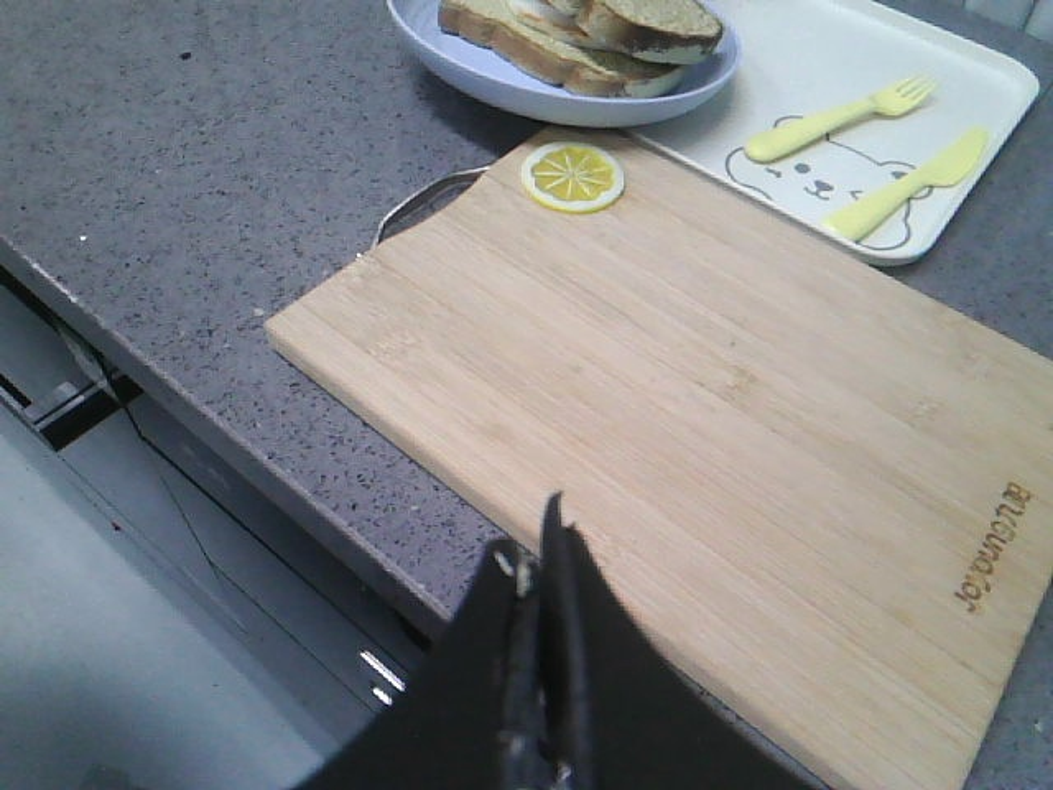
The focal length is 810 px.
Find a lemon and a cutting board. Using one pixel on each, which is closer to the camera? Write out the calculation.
Lemon: pixel (571, 176), depth: about 45.0 cm
Cutting board: pixel (798, 456), depth: about 35.0 cm
Depths: 35.0 < 45.0
Answer: cutting board
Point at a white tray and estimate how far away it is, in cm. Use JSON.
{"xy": [813, 53], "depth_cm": 58.0}
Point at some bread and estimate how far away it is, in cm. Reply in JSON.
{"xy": [589, 73], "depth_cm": 47.5}
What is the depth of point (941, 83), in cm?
56.7
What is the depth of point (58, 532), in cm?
123.0
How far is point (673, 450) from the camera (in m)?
0.35
